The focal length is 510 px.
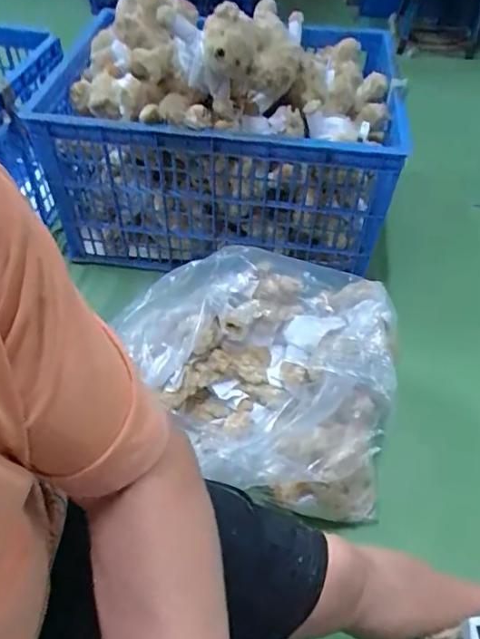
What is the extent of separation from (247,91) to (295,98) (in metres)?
0.108

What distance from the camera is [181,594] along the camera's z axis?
0.311 metres

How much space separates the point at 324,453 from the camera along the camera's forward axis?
0.879 m

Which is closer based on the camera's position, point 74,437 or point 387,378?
point 74,437

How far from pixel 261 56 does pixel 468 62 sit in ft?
4.605

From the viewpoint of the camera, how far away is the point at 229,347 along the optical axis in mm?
1054

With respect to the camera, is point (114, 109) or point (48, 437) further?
point (114, 109)

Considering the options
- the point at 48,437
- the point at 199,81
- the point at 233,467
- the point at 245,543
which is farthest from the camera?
the point at 199,81

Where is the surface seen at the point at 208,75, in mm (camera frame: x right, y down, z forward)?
(-63, -487, 1011)

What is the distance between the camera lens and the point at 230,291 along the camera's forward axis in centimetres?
99.5

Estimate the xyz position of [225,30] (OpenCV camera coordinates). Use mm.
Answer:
(-26, -531, 928)

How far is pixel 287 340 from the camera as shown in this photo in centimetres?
97.6

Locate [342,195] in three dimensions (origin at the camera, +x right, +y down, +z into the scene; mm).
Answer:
(232, -281, 1143)

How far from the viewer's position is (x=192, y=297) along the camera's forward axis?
40.12 inches

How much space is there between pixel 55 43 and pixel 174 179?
51.1 centimetres

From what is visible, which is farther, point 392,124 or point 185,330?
point 392,124

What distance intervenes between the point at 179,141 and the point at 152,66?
15.2cm

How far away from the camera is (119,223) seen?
1.291m

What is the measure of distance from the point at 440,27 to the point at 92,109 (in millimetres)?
1309

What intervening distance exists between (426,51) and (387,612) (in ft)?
6.966

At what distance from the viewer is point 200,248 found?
4.311 feet

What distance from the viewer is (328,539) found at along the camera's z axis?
0.602 m

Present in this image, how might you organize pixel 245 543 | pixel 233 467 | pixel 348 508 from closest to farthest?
pixel 245 543, pixel 233 467, pixel 348 508
